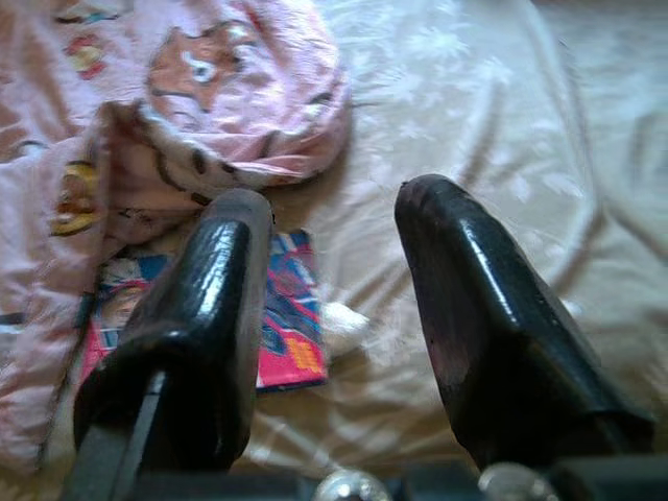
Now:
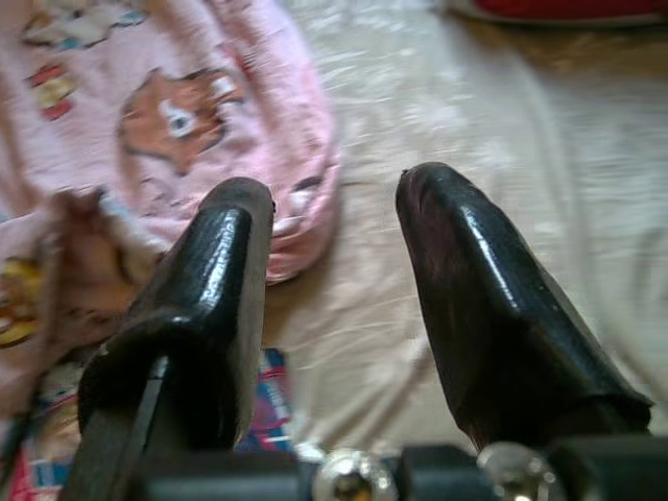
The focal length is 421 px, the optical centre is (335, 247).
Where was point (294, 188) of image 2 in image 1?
[307, 102]
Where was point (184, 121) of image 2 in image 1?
[204, 70]
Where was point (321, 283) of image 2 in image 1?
[338, 185]
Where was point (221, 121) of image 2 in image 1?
[238, 60]
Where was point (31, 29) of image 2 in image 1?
[63, 9]
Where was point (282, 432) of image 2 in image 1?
[310, 294]
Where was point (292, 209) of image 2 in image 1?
[307, 118]
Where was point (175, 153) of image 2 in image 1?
[199, 94]
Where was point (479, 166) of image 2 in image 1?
[480, 80]
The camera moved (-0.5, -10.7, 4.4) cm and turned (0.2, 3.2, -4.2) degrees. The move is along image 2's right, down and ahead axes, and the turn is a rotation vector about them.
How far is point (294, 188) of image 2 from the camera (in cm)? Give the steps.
Same point in image 1: (307, 102)
Lens distortion: small
Without the rotation = (307, 102) rotated by (-0.2, -3.2, 4.2) degrees = (294, 100)
Shift in y = 100 - 188 = -88 px
Pixels from centre = 100 - 247 = -147 px
Depth = (focal length · move down - pixels from centre · move ahead) / shift = (421 · (-10.7) - (-147) · 4.4) / (-88) = (-4504.7 - (-646.8)) / (-88) = -3857.9 / (-88) = 43.8 cm
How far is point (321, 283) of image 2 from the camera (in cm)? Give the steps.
Same point in image 1: (338, 185)
Lens distortion: small
Without the rotation = (338, 185) rotated by (-0.2, -3.2, 4.2) degrees = (319, 186)
Shift in y = 186 - 283 = -97 px
Pixels from centre = 186 - 247 = -61 px
Depth = (focal length · move down - pixels from centre · move ahead) / shift = (421 · (-10.7) - (-61) · 4.4) / (-97) = (-4504.7 - (-268.4)) / (-97) = -4236.3 / (-97) = 43.7 cm
